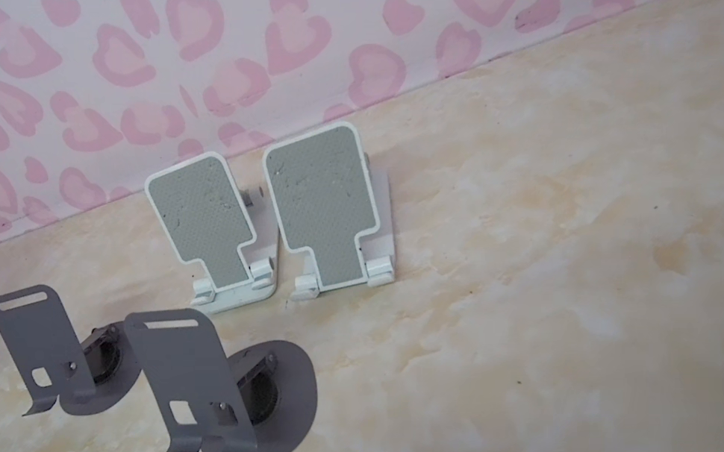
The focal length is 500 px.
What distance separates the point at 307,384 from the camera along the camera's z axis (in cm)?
30.1

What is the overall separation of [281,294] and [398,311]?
9.0cm

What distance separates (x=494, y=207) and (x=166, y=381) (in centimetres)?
23.6

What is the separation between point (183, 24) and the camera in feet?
1.564

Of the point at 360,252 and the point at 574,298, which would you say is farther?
the point at 360,252

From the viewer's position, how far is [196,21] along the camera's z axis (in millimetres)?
477

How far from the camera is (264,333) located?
13.38 inches

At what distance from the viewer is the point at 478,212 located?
1.187 ft

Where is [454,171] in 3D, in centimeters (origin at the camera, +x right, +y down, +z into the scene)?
(6.4, -3.6, 39.8)

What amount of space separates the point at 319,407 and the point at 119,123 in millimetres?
406

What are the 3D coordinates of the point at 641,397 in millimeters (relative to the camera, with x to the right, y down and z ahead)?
(123, 74, 252)

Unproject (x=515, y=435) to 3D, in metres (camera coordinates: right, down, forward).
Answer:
(0.071, 0.095, 0.253)

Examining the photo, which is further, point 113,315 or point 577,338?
point 113,315

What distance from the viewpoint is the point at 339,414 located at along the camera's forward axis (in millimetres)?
282

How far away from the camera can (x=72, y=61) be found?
19.18 inches

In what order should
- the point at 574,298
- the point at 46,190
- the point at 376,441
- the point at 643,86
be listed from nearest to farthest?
the point at 376,441 → the point at 574,298 → the point at 643,86 → the point at 46,190

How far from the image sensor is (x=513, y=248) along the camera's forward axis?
13.06 inches

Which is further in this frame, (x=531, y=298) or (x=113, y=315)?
(x=113, y=315)

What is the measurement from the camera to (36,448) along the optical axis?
12.83 inches

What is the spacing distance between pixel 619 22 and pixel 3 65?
579 millimetres

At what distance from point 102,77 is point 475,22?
37.2 cm

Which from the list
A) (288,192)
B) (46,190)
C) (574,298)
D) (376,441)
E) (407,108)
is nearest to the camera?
(376,441)

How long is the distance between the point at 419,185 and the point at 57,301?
0.270 meters
